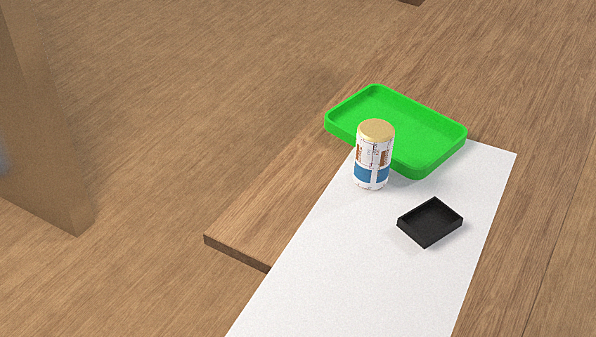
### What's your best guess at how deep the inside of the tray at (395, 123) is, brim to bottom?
Approximately 1.9 centimetres

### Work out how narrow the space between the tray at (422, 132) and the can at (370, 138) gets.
Approximately 2.0 centimetres

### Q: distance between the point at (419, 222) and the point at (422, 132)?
Approximately 25.3 centimetres

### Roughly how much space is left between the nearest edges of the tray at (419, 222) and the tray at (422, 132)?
Approximately 6.4 centimetres

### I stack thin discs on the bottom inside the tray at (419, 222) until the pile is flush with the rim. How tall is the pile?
Approximately 1.5 centimetres

